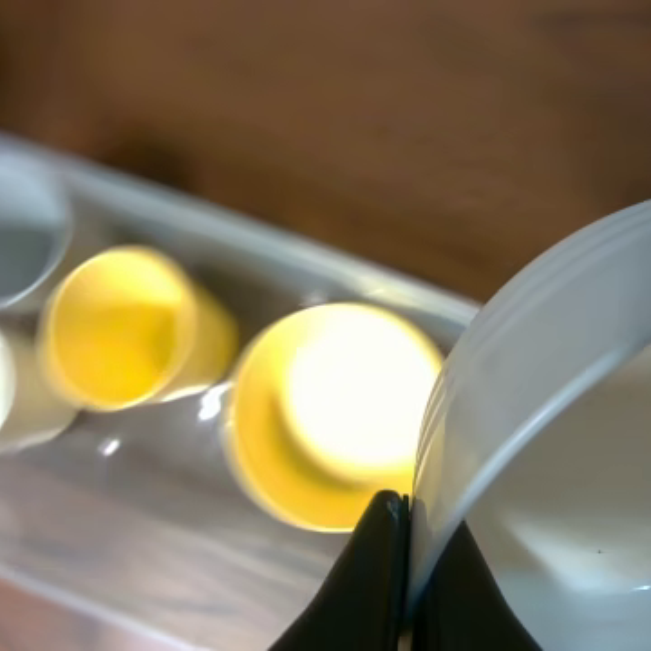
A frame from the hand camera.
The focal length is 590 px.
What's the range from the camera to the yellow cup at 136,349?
0.315 meters
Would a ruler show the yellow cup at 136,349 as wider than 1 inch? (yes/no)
yes
